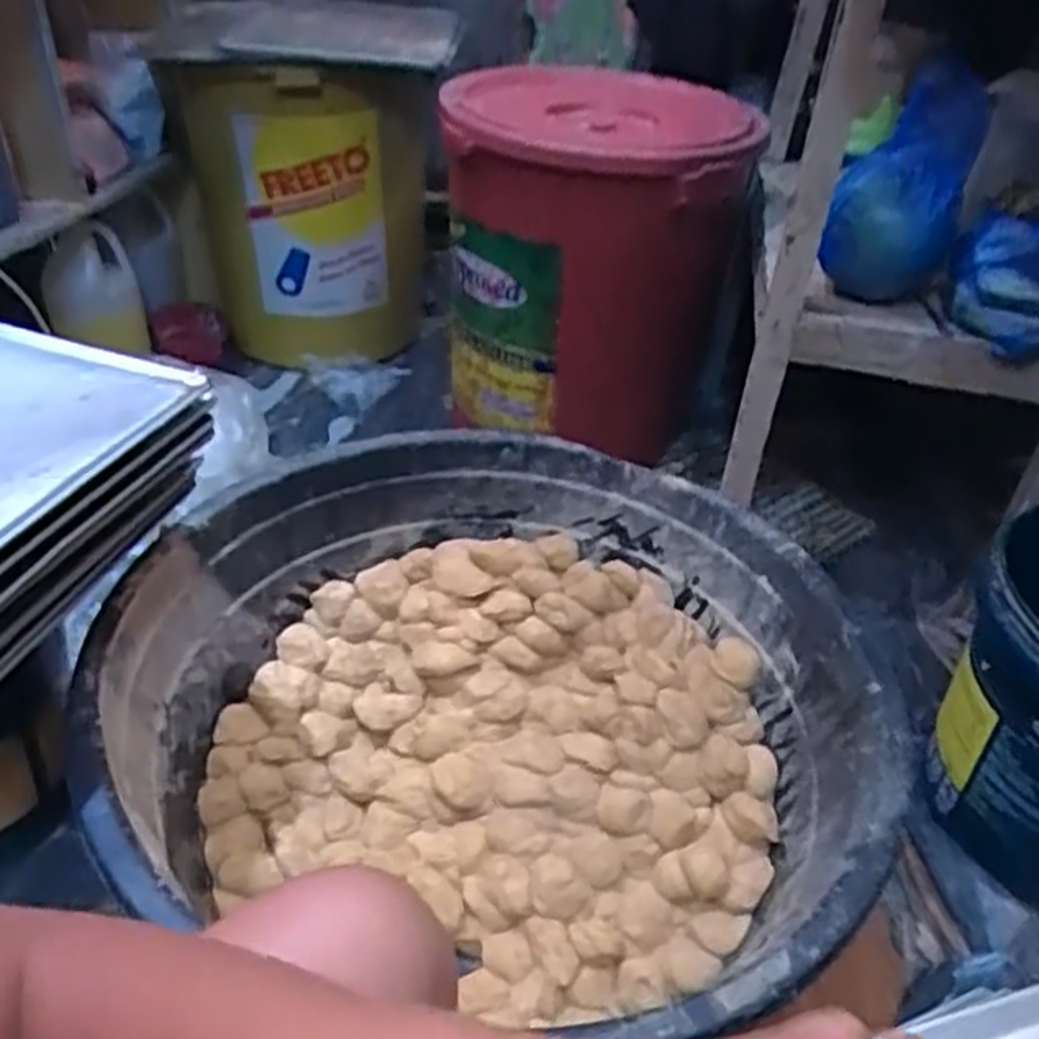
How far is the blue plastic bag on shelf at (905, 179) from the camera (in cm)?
93.7
